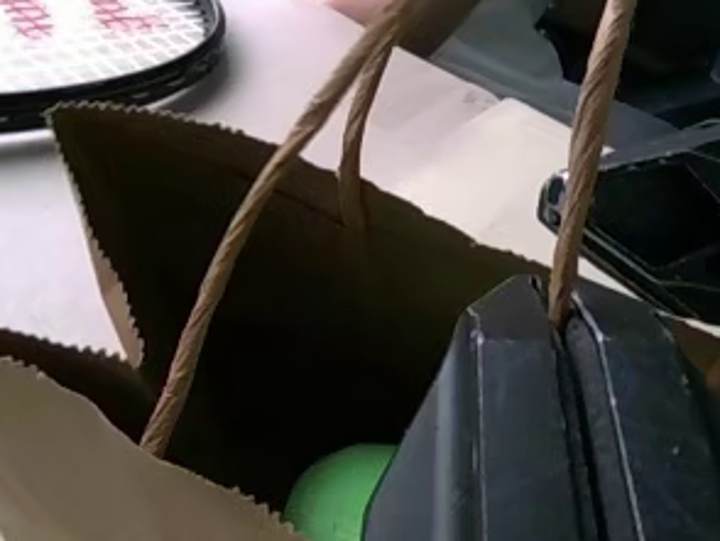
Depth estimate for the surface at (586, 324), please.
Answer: 8.3 cm
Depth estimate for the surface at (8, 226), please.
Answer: 39.1 cm
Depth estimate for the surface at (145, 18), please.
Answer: 55.2 cm
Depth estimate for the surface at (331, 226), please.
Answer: 18.0 cm
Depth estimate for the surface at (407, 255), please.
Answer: 17.1 cm
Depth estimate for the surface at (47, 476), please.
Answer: 16.3 cm
